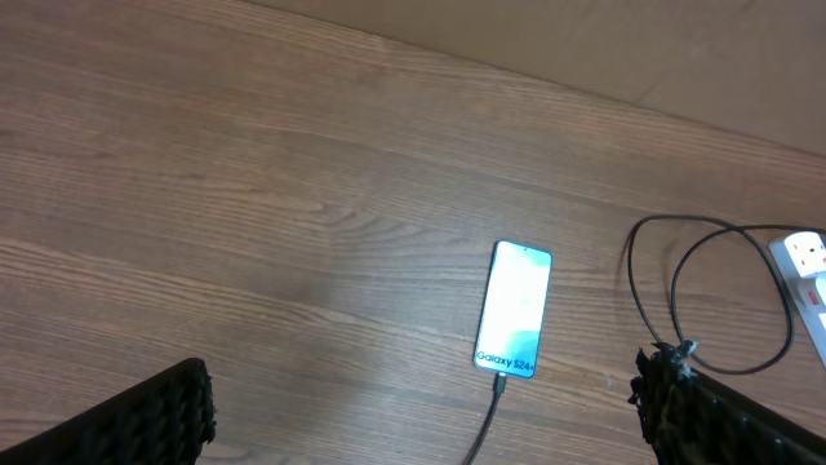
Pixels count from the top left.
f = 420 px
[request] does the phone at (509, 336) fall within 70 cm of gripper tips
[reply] Yes.
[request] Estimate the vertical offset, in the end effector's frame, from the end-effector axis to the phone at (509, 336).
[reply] 26.1 cm down.
